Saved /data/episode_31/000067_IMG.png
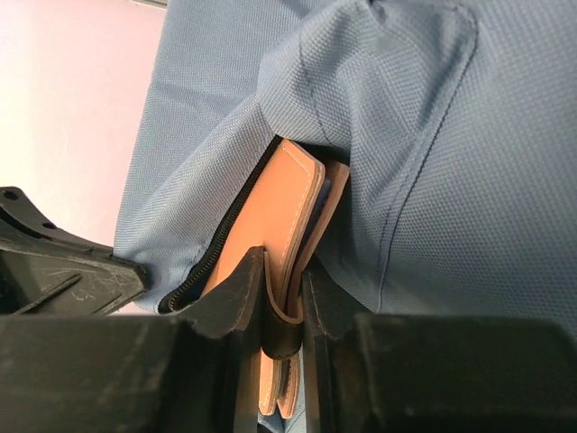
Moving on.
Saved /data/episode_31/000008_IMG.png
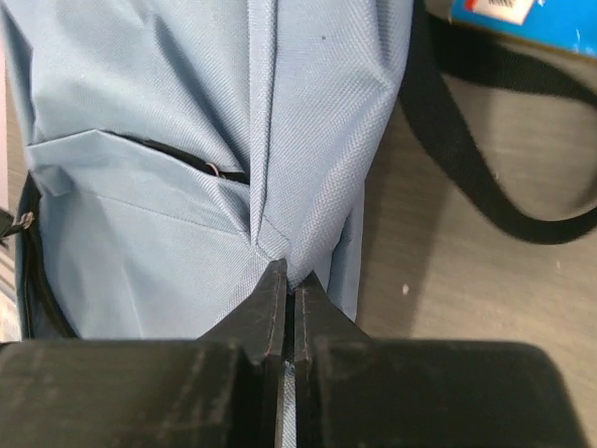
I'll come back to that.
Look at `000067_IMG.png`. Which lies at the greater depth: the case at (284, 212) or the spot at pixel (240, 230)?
The spot at pixel (240, 230)

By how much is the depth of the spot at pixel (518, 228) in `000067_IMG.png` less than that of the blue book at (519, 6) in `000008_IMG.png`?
89 millimeters

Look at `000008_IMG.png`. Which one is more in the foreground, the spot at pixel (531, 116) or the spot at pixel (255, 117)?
The spot at pixel (255, 117)

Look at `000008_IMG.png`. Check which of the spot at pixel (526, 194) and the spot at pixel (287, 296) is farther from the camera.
The spot at pixel (526, 194)

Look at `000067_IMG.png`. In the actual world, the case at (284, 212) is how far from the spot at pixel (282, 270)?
Approx. 20 millimeters

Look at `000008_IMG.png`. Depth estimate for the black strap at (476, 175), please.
Approx. 209 millimeters

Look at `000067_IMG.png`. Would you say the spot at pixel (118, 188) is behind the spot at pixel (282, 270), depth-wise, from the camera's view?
Yes

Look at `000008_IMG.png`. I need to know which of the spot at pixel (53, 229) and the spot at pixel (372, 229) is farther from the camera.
The spot at pixel (53, 229)

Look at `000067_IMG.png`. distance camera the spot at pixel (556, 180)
Approx. 76 millimeters

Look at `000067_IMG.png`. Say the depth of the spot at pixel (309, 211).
Approx. 113 millimeters

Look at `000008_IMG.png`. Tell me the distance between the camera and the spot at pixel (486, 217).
Approx. 209 millimeters

